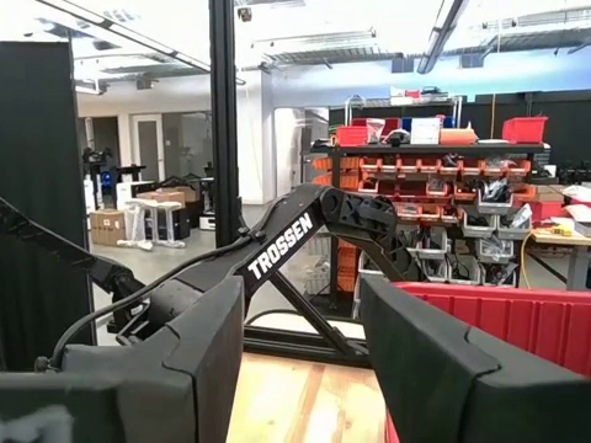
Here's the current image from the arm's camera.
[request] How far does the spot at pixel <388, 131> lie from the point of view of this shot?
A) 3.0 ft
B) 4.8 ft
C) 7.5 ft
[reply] C
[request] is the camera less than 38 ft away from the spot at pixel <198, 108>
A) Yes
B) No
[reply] A
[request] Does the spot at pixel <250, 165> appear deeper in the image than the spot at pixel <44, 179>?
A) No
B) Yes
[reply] B
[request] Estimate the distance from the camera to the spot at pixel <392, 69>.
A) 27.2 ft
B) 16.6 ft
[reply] B
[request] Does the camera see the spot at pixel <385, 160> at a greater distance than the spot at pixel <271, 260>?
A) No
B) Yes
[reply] B
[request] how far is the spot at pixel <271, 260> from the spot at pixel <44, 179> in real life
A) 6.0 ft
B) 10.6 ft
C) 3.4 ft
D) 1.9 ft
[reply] A
